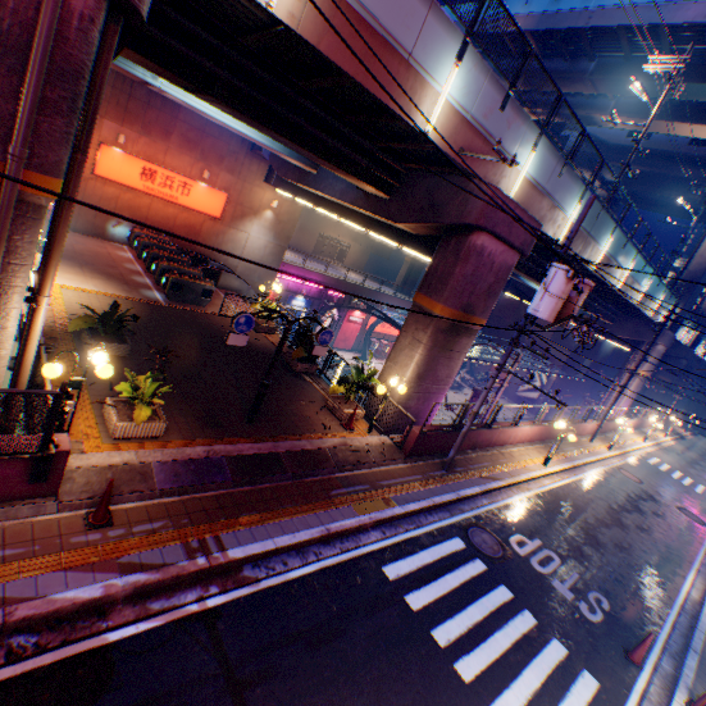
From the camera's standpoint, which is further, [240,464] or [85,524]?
[240,464]

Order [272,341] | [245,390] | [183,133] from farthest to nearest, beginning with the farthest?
[183,133]
[272,341]
[245,390]

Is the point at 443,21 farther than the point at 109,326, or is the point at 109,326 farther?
the point at 109,326

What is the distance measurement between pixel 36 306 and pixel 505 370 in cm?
1209

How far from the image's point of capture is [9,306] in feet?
23.2

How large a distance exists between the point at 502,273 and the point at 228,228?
17986 mm

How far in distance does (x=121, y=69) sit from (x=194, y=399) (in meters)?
11.8

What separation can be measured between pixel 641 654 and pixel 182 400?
1304 cm

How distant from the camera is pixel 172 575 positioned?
23.4ft

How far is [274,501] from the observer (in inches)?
381

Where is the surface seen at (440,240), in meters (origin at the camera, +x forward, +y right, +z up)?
(14.36, 3.14, 4.08)

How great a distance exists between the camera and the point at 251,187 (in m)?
25.5

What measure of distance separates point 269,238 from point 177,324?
13644 millimetres

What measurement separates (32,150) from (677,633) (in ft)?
60.8

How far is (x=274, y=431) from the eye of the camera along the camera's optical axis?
1201 centimetres

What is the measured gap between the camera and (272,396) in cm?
1385

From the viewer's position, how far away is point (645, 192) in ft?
157

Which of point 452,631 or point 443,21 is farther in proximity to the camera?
point 443,21

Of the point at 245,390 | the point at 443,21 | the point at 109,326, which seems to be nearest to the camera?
the point at 443,21

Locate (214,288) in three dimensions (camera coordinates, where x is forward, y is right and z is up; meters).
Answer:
(18.97, -6.31, 3.01)

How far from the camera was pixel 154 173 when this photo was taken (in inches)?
865

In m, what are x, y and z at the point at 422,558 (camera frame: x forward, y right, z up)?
(10.27, 1.72, -4.97)

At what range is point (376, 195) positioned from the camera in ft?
52.9
